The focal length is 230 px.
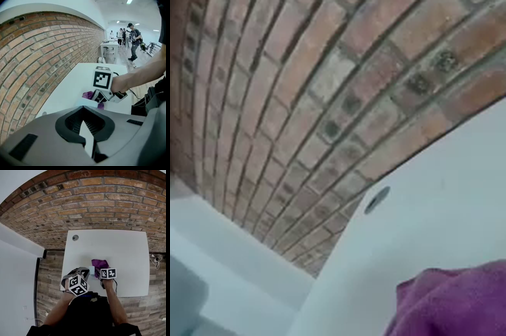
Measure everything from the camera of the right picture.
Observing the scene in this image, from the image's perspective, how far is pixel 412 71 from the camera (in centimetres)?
35.9

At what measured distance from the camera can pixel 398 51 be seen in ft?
1.16

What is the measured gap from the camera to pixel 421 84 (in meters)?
0.36

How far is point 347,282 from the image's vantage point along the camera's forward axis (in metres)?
0.28

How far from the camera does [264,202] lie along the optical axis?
34.06 inches

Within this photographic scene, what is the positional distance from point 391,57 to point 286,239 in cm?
84.3

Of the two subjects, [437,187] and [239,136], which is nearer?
[437,187]

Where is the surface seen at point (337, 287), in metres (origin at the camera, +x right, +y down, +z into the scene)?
(-0.007, 0.163, 0.298)

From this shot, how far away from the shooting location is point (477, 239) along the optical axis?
0.14m

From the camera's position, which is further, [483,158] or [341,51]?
[341,51]

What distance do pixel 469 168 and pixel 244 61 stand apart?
50.0cm

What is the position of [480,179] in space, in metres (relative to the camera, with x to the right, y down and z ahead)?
(0.135, 0.004, 0.199)

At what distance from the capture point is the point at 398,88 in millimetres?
386

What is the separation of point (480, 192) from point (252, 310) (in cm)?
116.0

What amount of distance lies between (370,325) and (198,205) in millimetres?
1205

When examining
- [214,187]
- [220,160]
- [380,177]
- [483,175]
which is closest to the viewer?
[483,175]

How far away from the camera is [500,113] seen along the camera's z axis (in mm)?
271

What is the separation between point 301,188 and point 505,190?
59.2cm

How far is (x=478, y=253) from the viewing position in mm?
134

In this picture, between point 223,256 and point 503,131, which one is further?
point 223,256

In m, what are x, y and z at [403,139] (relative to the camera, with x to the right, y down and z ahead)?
(0.119, -0.057, 0.434)

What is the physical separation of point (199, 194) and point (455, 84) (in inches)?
47.81

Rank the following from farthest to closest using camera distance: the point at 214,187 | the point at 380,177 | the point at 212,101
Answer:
the point at 214,187
the point at 212,101
the point at 380,177
